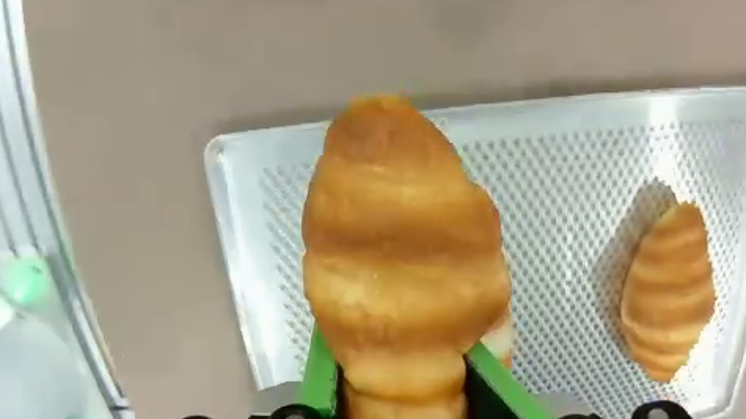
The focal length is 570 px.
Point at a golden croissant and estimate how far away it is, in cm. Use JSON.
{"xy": [407, 281], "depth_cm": 11.1}
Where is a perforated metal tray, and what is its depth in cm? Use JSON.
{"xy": [578, 171], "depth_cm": 36.1}
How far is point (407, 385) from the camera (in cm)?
11.3
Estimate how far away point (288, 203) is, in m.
0.344
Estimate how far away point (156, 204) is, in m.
0.337
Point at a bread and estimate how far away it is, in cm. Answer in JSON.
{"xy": [669, 298], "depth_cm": 35.5}
